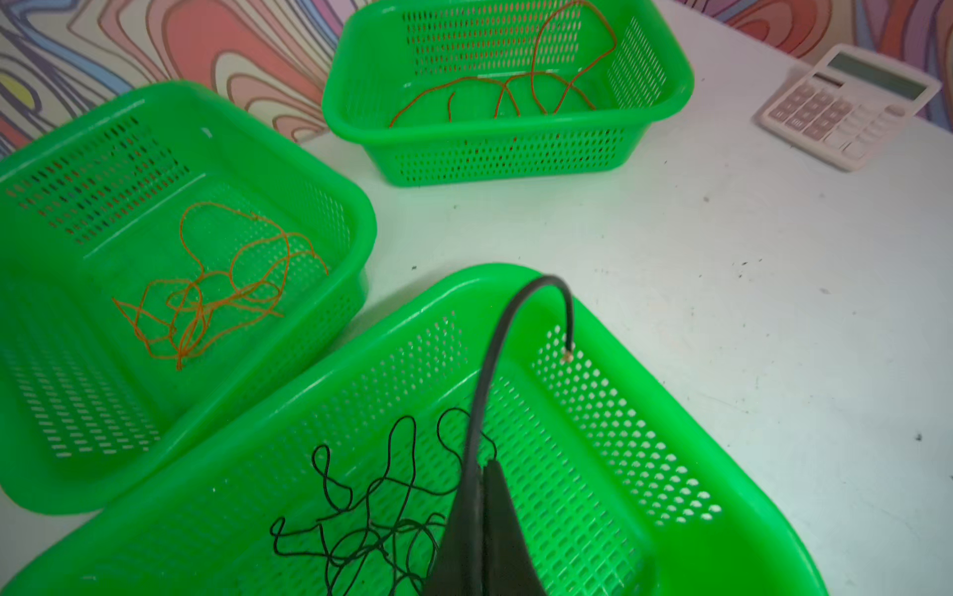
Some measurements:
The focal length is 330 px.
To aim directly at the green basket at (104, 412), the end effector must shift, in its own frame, down.
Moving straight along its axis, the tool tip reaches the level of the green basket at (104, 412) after 13 centimetres.
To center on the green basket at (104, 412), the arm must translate left.
